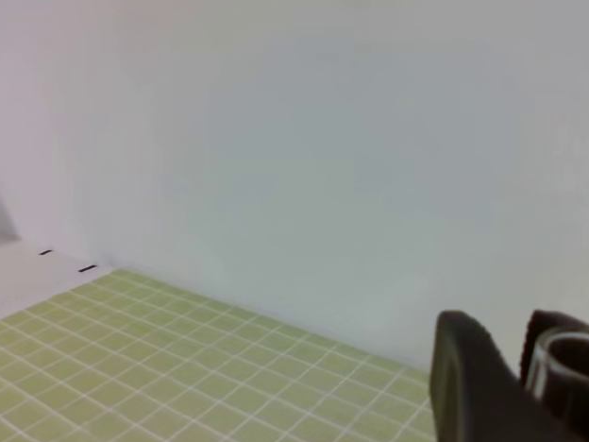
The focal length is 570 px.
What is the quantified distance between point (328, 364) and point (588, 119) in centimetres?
39.7

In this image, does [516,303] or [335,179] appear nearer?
[516,303]

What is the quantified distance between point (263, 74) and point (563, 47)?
0.34 m

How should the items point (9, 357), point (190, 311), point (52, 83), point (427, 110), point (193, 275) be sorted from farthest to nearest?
point (52, 83), point (193, 275), point (190, 311), point (9, 357), point (427, 110)

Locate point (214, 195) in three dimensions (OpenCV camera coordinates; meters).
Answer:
(-0.117, -0.037, 0.836)

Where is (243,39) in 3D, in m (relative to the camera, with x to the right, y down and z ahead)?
(-0.064, -0.225, 0.719)

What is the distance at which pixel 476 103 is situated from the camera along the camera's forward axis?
567 millimetres

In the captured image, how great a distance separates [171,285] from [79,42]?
41.8 centimetres

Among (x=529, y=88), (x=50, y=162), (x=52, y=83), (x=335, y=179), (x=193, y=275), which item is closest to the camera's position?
(x=529, y=88)

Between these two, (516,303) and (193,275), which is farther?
(193,275)

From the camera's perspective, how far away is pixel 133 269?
102.0 centimetres

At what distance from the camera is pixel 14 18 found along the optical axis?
39.96 inches

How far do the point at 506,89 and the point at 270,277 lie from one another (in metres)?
0.41

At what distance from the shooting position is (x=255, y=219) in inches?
31.42

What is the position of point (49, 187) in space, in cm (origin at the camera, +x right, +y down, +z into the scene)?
(-47.7, -6.5, 111.8)

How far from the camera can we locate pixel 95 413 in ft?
2.07

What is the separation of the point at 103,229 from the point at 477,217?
69.6 cm

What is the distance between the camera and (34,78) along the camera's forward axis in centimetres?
103.5

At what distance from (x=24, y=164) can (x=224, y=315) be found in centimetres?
59.3

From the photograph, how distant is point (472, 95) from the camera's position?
1.863 feet

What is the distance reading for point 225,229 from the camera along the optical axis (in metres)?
0.84

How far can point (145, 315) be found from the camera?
33.53 inches

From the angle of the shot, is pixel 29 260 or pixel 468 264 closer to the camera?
pixel 468 264
